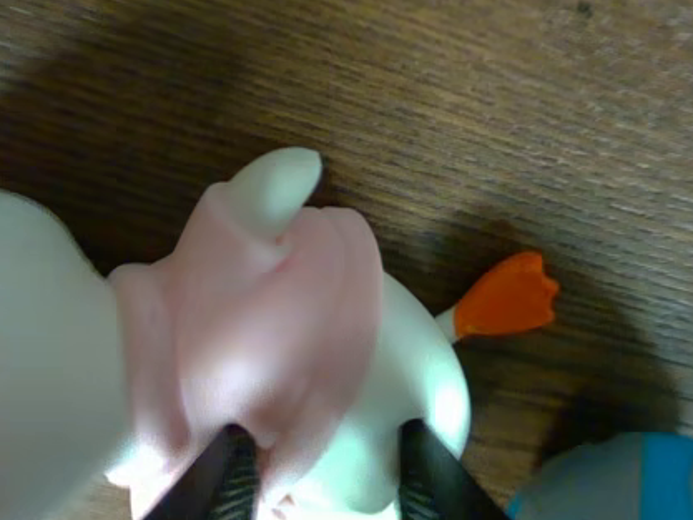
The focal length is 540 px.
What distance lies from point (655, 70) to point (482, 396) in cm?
7.1

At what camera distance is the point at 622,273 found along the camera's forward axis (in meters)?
0.110

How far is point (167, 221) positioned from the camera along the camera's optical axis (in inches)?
4.00

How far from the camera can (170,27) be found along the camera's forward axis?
0.091 metres

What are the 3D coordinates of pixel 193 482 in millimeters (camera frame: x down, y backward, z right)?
(29, -69, -20)

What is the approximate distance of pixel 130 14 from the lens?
0.297 feet

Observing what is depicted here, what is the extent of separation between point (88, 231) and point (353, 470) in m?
0.066

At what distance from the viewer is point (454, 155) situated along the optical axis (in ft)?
0.332

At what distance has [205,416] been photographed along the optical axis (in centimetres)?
8.4

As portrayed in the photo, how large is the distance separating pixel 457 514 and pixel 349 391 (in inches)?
1.03

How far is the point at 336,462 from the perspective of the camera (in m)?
0.084

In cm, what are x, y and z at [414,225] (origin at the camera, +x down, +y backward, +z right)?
(-0.7, -10.5, 1.3)

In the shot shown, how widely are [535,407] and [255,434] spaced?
0.065 metres

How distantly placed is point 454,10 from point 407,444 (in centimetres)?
7.3

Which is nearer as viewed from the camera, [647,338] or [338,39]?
[338,39]

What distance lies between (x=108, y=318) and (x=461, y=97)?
0.231ft

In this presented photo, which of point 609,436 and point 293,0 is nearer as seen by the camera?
point 293,0

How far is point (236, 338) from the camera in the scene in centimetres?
8.1

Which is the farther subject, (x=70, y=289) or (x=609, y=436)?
(x=609, y=436)

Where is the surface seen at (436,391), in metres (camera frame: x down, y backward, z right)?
(0.022, -0.091, 0.015)

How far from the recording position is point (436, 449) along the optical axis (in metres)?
0.079
